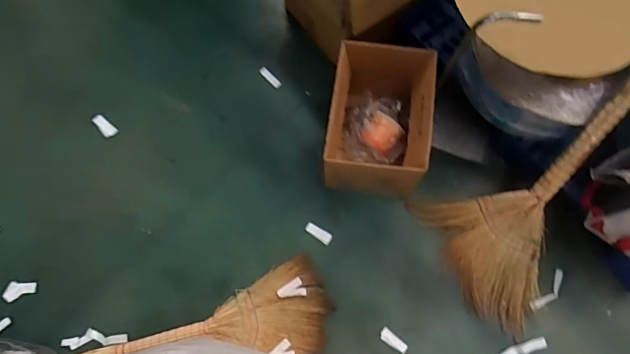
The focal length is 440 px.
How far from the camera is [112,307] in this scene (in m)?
1.393

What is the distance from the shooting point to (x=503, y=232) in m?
1.313

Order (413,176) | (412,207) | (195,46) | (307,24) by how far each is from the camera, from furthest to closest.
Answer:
(195,46) > (307,24) > (412,207) > (413,176)

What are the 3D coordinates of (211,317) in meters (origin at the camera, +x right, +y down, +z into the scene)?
(-0.312, 0.422, 1.335)

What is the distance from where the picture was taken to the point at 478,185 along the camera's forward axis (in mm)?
1447

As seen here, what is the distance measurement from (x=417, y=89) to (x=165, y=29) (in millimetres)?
1112

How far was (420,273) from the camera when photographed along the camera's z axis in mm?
1360

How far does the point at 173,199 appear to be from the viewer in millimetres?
1464

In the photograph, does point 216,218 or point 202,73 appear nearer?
point 216,218

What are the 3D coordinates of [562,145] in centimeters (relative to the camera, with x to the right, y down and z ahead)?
(71.0, -9.1, 127.5)

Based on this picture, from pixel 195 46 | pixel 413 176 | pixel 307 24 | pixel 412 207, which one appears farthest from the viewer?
pixel 195 46

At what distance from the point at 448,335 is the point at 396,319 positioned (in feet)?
0.517

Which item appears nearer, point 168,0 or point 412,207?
point 412,207

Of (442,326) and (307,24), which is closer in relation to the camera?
(442,326)

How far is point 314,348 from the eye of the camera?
1321 mm

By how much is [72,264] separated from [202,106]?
2.175 feet

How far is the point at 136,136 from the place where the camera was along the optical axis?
1.536 m

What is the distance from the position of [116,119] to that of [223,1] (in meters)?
0.619

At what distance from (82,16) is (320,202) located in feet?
4.272

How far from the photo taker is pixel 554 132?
3.941ft

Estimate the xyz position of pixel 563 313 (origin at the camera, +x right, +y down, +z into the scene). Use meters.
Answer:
(0.748, 0.410, 1.335)

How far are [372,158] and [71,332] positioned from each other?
1078 millimetres

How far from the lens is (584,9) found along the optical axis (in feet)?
3.468
